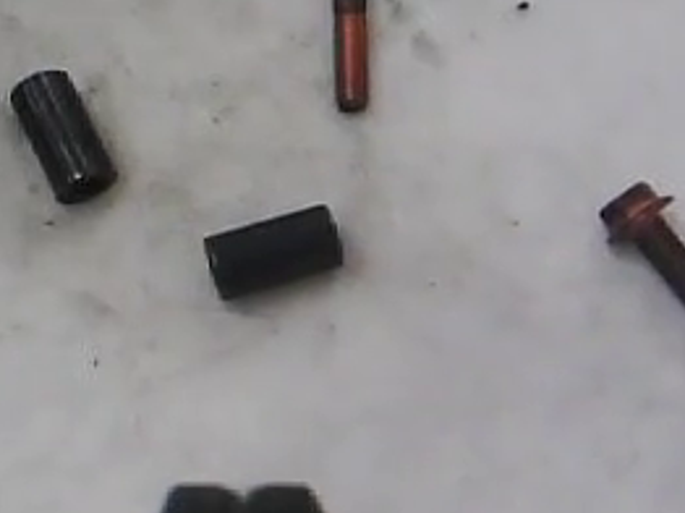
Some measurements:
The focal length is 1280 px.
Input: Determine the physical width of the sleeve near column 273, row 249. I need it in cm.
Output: About 1.7 cm.
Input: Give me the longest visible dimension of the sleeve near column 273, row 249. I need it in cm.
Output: I'd put the sleeve near column 273, row 249 at 3.5 cm.
